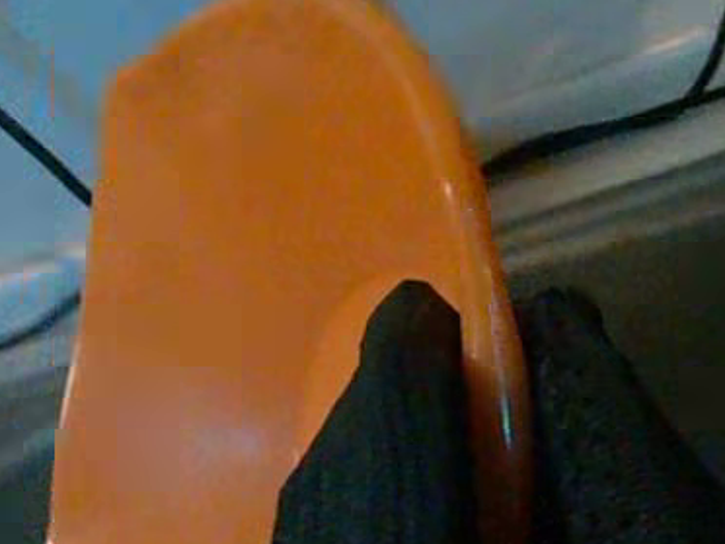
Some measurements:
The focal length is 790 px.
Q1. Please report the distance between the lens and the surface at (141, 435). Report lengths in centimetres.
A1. 22.0 cm

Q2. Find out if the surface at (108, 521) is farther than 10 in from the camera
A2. Nope

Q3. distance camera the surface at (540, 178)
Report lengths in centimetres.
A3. 38.1 cm

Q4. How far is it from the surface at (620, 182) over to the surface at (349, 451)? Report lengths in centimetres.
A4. 32.0 cm

